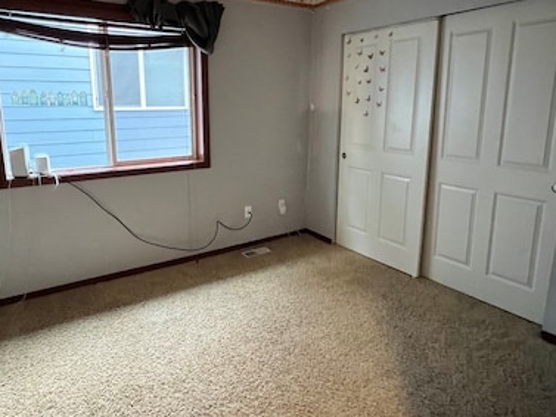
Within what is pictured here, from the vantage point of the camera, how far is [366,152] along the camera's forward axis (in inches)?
129

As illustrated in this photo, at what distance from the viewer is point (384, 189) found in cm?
322

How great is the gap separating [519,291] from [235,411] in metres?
1.89

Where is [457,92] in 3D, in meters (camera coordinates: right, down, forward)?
(1.18, -0.79, 2.60)

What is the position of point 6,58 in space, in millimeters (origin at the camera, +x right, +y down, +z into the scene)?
(-1752, -972, 2296)

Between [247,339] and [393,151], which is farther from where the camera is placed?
[393,151]

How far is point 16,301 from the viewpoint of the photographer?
2.59 metres

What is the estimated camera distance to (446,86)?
105 inches

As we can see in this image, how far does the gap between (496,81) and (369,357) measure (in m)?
1.81

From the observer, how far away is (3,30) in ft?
7.15

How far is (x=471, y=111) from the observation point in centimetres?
257

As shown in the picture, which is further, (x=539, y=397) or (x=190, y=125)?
(x=190, y=125)

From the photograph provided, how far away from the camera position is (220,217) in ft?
11.2

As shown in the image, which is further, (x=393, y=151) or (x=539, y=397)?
(x=393, y=151)

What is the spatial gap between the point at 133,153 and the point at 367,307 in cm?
206

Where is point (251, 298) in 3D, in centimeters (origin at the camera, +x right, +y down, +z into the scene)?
(-20, 61, 275)

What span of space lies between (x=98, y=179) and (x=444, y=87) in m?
2.52

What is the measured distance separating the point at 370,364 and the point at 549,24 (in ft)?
6.84

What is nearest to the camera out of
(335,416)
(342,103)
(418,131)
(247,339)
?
(335,416)

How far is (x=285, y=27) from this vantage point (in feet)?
11.0

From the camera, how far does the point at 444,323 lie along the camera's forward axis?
2.52m

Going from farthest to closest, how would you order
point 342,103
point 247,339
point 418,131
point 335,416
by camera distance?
point 342,103
point 418,131
point 247,339
point 335,416

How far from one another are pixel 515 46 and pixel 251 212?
233cm
